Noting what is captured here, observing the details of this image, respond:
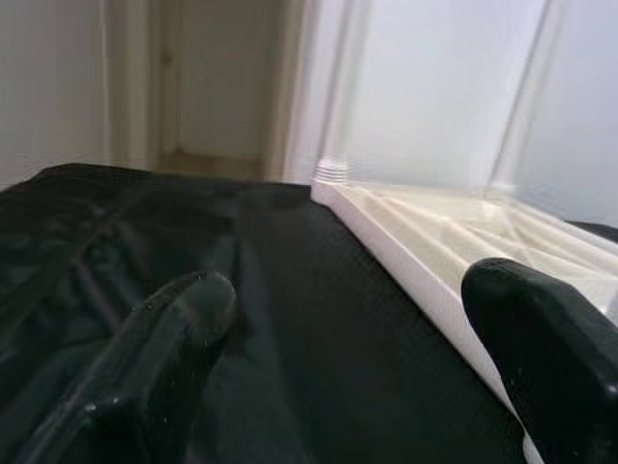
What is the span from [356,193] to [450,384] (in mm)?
371

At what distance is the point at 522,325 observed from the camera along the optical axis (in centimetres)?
7.7

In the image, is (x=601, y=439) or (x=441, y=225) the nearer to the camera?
(x=601, y=439)

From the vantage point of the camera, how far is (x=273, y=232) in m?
0.466

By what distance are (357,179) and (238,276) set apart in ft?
1.262

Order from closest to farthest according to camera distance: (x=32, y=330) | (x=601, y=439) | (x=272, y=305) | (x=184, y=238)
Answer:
(x=601, y=439) < (x=32, y=330) < (x=272, y=305) < (x=184, y=238)

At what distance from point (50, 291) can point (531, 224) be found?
0.559 meters

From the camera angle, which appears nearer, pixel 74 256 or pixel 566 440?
pixel 566 440

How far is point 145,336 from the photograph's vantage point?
67mm

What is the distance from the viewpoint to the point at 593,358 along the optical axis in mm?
61

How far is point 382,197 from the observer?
589mm

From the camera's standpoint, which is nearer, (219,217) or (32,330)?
(32,330)

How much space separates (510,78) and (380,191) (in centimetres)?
27.7

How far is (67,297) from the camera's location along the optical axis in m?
0.277

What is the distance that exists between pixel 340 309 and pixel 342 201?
255 mm

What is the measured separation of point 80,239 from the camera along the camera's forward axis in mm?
368

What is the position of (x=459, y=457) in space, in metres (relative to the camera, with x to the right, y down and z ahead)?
(0.076, 0.114, 0.202)

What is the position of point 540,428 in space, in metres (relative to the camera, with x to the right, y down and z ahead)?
(0.042, 0.035, 0.072)

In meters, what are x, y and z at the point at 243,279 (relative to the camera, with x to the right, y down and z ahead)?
(-0.055, 0.040, 0.343)

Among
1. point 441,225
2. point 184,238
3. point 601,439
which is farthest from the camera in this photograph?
point 441,225

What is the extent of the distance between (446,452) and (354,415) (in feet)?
0.161

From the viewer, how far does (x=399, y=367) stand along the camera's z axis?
0.264 metres

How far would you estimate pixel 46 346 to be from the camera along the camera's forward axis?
230 millimetres
